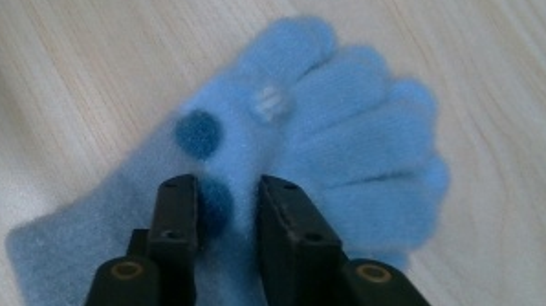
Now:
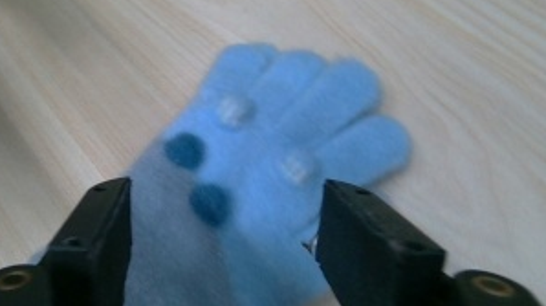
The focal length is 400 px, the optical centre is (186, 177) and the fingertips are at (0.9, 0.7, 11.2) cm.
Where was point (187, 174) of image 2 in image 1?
[193, 162]
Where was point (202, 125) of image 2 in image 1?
[229, 104]
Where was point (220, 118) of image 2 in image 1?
[255, 105]
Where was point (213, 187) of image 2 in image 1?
[223, 188]
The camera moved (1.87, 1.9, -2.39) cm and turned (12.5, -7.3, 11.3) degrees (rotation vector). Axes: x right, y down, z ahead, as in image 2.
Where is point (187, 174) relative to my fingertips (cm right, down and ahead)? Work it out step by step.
Match in image 1: (193, 162)
Lens distortion: small
Corrected for the turn = (193, 162) rotated by (-12.5, 7.3, -11.3) degrees = (250, 244)
Shift in y = 244 - 174 = 70 px
Pixels from centre = 244 - 177 = 67 px
Depth = (focal length * move down - pixels from centre * move ahead) / shift = (400 * 1.9 - 67 * (-2.39)) / 70 = (760 - (-160.13)) / 70 = 920.13 / 70 = 13.1 cm
Right of the camera = (x - centre x) * depth / focal length = (187 - 186) * 13.1 / 400 = 0.0 cm
Down from the camera = (y - centre y) * depth / focal length = (174 - 177) * 13.1 / 400 = -0.1 cm
Offset = (right, down, depth) - fingertips = (0.0, -0.1, 13.1) - (0.9, 0.7, 11.2) = (-0.9, -0.8, 1.9) cm
Between the fingers? no
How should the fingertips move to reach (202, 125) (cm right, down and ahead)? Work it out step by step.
Match in image 1: (229, 104)
Lens distortion: small
Corrected for the turn = (229, 104) rotated by (-12.5, 7.3, -11.3) degrees = (273, 179)
Shift in x = 273 - 202 = 71 px
Pixels from centre = 273 - 186 = 87 px
Depth = (focal length * move right - pixels from centre * move ahead) / shift = (400 * 1.87 - 87 * (-2.39)) / 71 = (748 - (-207.93)) / 71 = 955.93 / 71 = 13.5 cm
Right of the camera = (x - centre x) * depth / focal length = (202 - 186) * 13.5 / 400 = 0.5 cm
Down from the camera = (y - centre y) * depth / focal length = (125 - 177) * 13.5 / 400 = -1.8 cm
Offset = (right, down, depth) - fingertips = (0.5, -1.8, 13.5) - (0.9, 0.7, 11.2) = (-0.4, -2.5, 2.3) cm
Between the fingers? no
